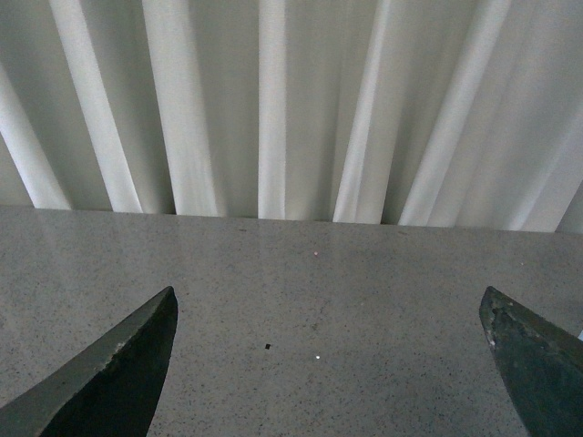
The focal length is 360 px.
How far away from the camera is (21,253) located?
572 mm

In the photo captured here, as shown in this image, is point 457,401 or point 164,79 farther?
point 164,79

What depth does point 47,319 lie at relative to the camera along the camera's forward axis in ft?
1.487

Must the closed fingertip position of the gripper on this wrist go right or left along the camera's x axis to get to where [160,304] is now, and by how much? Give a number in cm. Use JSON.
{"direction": "left", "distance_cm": 4.1}

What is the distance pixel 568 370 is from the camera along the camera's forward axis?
7.1cm

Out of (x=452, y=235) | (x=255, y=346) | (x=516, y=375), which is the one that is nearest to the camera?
(x=516, y=375)

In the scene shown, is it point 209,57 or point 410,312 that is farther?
point 209,57

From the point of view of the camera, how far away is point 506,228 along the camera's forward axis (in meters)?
0.658

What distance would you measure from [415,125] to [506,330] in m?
0.541

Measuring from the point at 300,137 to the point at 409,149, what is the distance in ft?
0.604

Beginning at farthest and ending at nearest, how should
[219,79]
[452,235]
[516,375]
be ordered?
[452,235], [219,79], [516,375]

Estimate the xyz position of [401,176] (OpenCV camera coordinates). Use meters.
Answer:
(0.191, -0.082, 0.628)

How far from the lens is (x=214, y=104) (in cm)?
55.8

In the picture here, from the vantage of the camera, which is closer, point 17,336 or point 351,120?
point 17,336

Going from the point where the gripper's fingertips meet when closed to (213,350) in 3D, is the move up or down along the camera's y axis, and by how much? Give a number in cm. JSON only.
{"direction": "down", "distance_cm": 12.4}

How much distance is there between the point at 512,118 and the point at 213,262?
512mm

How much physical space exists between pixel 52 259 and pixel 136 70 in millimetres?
319

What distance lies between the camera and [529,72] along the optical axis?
51.3 centimetres

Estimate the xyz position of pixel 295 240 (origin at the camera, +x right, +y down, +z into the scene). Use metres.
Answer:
(0.008, 0.028, 0.609)

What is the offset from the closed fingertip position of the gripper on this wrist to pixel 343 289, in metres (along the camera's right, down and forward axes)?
(0.065, 0.071, 0.406)

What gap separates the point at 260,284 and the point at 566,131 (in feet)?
1.655

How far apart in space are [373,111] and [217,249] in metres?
0.320

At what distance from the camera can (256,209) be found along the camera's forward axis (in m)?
0.686

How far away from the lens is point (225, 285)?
512 mm

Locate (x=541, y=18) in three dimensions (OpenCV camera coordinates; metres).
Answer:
(0.326, -0.267, 0.469)

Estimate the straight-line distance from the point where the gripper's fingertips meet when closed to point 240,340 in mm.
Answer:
355

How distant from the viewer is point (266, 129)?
556mm
